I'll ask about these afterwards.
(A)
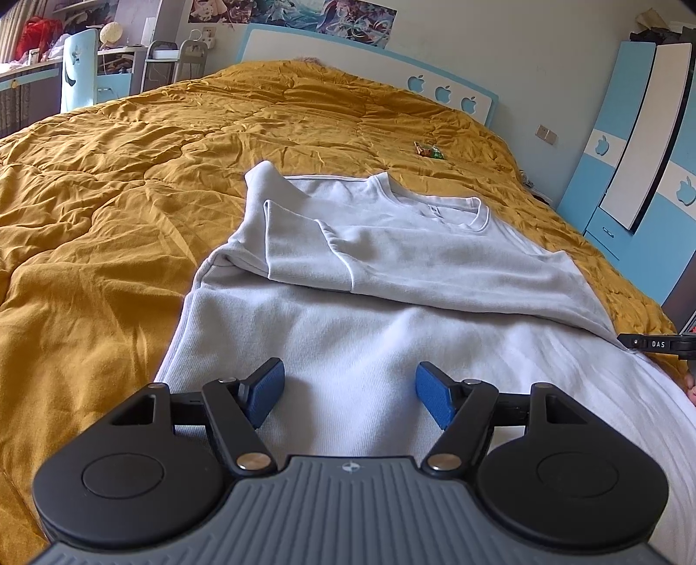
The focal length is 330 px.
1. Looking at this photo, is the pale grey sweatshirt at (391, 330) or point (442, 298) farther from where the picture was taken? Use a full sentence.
From the camera's viewpoint, the farther of the pale grey sweatshirt at (391, 330) and point (442, 298) is point (442, 298).
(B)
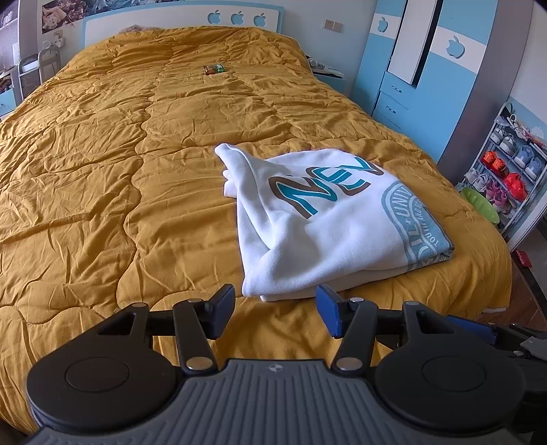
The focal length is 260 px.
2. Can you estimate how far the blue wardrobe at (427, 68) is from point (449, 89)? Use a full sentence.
Going straight from point (449, 89) to the blue wardrobe at (427, 68) covers 22.9 centimeters.
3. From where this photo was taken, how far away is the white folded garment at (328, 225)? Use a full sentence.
The z-distance from the camera to the white folded garment at (328, 225) is 26.0 centimeters.
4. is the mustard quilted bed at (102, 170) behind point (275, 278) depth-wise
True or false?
true
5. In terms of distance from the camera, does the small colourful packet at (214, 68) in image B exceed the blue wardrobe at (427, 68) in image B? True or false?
false
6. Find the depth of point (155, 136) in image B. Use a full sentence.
The estimated depth of point (155, 136) in image B from the camera is 47.1 centimeters.
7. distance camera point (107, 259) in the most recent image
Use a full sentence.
The estimated depth of point (107, 259) in the most recent image from the camera is 24.3 centimeters.
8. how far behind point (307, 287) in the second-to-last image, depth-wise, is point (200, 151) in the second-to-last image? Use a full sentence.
The extra depth of point (200, 151) in the second-to-last image over point (307, 287) in the second-to-last image is 17.8 centimeters.
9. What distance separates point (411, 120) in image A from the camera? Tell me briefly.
Point (411, 120) in image A sits 138.2 centimeters from the camera.
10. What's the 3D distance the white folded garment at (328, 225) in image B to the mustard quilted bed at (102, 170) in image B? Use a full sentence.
The mustard quilted bed at (102, 170) in image B lies at a distance from the white folded garment at (328, 225) in image B of about 40.4 centimeters.
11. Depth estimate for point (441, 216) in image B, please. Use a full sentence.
The depth at point (441, 216) in image B is 39.1 centimeters.
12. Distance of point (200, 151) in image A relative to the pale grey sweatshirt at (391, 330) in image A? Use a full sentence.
Point (200, 151) in image A lies at a distance from the pale grey sweatshirt at (391, 330) in image A of about 37.8 centimeters.
